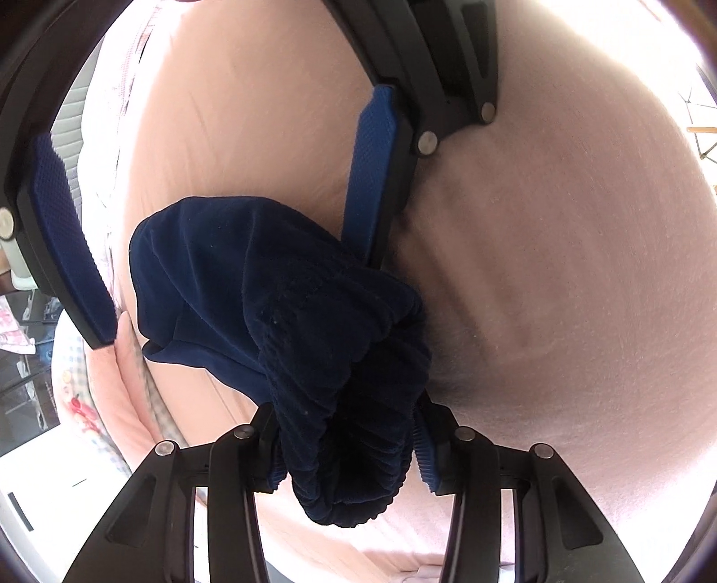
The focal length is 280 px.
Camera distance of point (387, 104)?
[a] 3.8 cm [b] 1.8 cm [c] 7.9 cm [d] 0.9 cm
[c]

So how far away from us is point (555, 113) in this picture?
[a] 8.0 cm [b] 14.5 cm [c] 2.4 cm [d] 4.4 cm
[a]

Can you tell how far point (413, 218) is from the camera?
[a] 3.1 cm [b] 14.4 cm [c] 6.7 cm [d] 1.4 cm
[b]

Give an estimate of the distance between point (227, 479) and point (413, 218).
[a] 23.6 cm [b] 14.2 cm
[b]

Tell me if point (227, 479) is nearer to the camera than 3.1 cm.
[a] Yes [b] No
[b]

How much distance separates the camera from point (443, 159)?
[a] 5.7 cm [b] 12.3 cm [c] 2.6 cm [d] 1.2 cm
[b]

